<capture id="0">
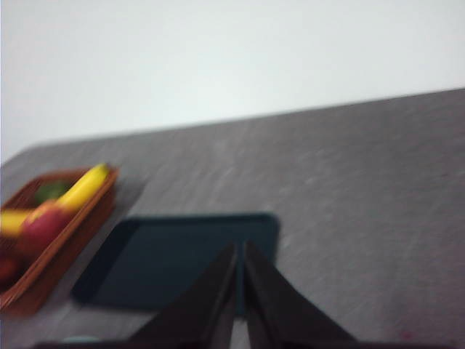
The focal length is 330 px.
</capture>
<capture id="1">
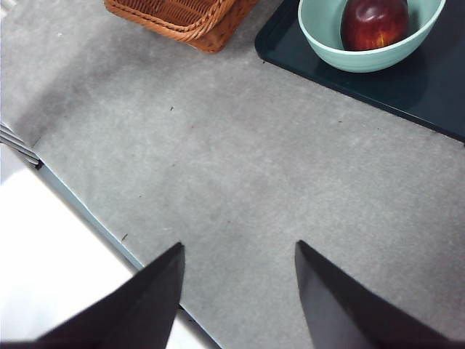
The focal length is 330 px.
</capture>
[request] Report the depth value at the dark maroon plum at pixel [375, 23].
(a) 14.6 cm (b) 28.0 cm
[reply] (b)
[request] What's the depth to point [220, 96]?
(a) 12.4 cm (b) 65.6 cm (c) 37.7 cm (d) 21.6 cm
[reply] (c)
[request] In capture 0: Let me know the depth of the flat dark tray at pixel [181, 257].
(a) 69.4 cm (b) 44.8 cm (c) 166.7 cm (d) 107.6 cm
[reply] (b)
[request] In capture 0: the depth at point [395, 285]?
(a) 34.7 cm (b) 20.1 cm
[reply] (a)
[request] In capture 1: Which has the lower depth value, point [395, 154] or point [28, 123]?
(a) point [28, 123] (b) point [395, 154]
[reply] (b)
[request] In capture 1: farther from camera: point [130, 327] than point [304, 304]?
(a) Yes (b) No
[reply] (b)
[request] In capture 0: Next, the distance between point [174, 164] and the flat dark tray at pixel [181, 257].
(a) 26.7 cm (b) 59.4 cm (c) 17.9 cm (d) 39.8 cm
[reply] (a)
